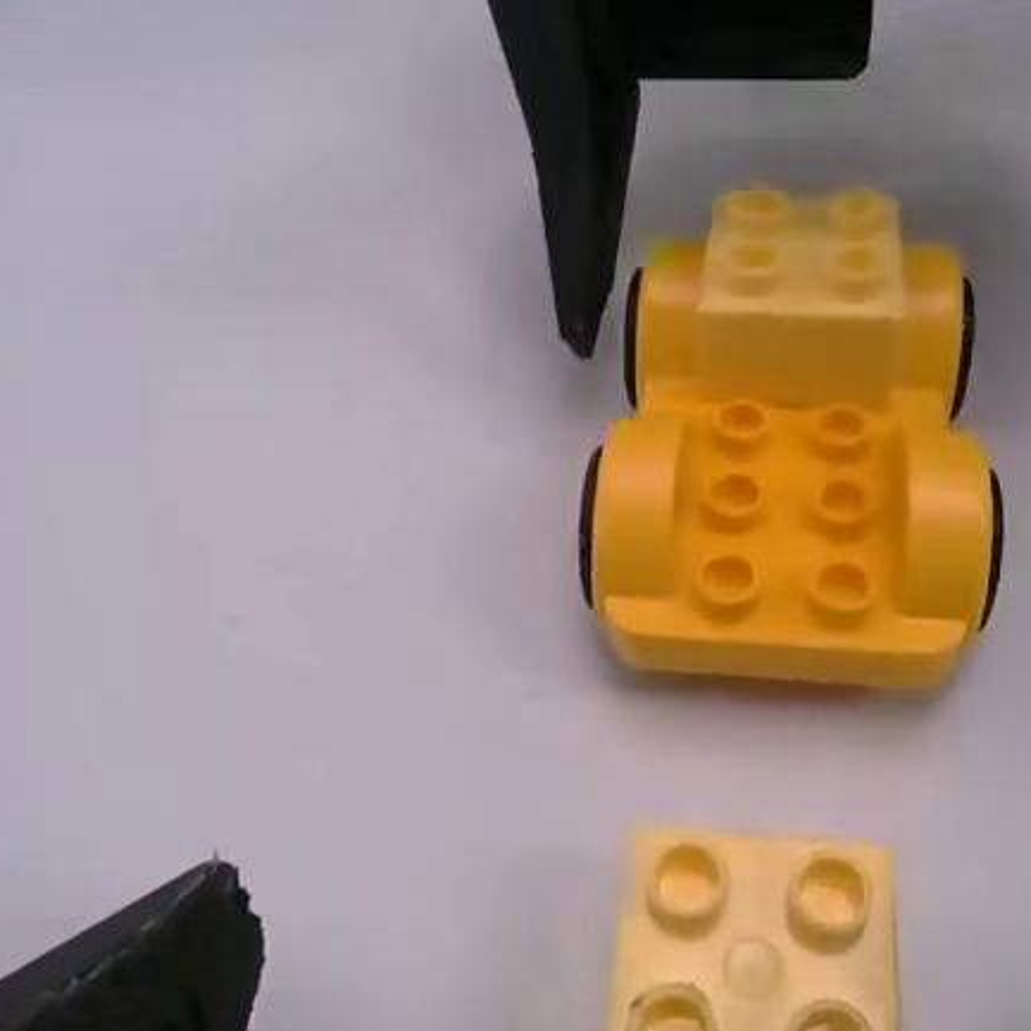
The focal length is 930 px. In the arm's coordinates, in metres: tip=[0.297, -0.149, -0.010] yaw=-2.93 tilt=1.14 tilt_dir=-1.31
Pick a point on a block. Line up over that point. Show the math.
Block: pixel (755, 998)
Where the gripper would land: (669, 945)
Offset right in the image ≈ 0.009 m
Offset up in the image ≈ -0.006 m
Image right, in the arm's axes = (cos(yaw), sin(yaw)) = (cos(-2.93), sin(-2.93)) = (-0.978, -0.210)
Image up, in the arm's axes = (-sin(yaw), cos(yaw)) = (0.210, -0.978)
Move = offset right * image right + offset up * image up = 0.009 * (-0.978, -0.210) + (-0.006) * (0.210, -0.978) = (-0.010, 0.004) m
Goal = tip + move = (0.297, -0.149) + (-0.010, 0.004) = (0.287, -0.145) m
Length of the move = sqrt((-0.010)^2 + 0.004^2) = 0.011 m
Already lined up (within 0.02 m)? 0.011 < 0.02, so yes
